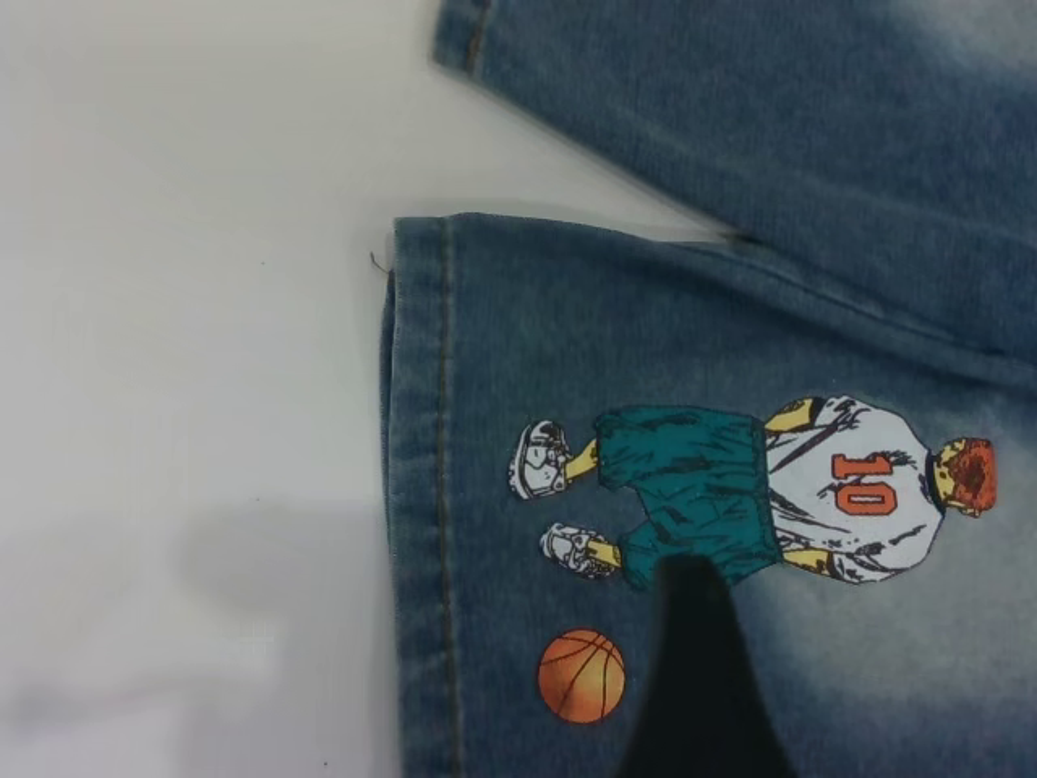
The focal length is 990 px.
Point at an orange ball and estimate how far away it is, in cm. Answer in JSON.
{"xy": [580, 676], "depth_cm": 30.0}
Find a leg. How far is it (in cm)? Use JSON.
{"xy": [712, 487], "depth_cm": 32.3}
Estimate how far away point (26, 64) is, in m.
0.312
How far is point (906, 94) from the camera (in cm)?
37.1
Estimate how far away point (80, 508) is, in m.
0.284
